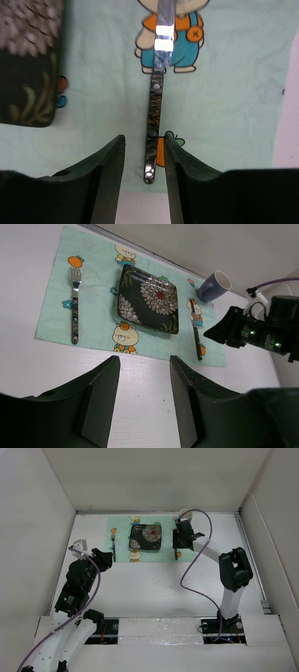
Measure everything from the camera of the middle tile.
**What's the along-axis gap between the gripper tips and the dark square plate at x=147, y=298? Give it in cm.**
35.4 centimetres

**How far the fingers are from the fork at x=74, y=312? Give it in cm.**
32.3 centimetres

